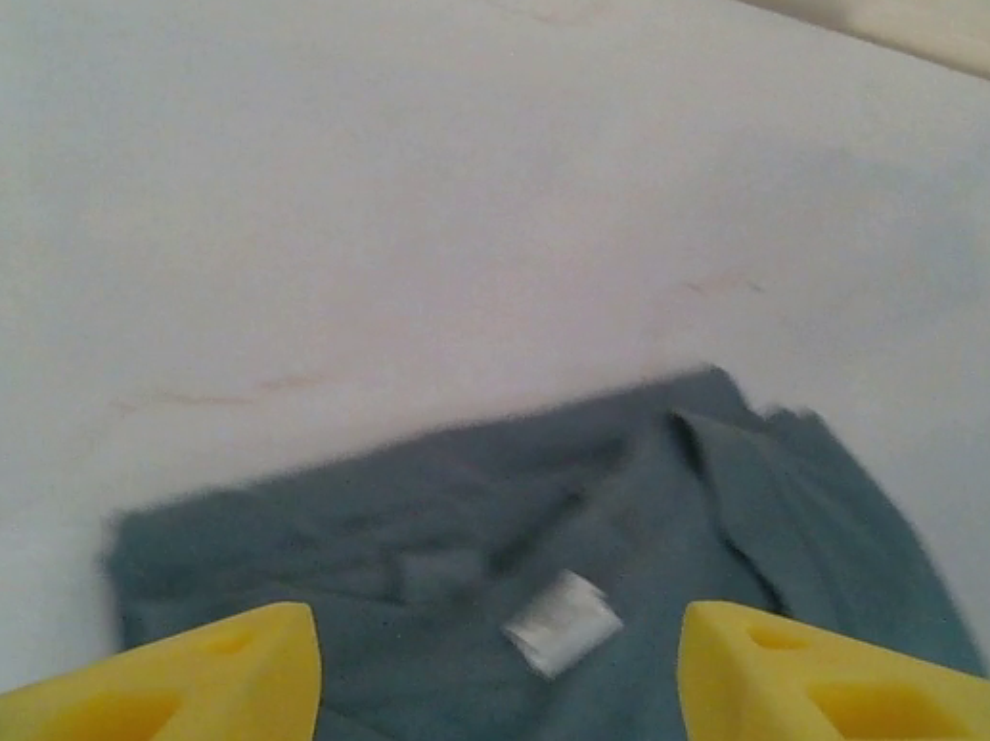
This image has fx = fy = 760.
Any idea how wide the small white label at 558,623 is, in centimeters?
2.0 centimeters

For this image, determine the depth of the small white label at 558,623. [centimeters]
21.3 centimeters

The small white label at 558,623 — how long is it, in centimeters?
3.0 centimeters

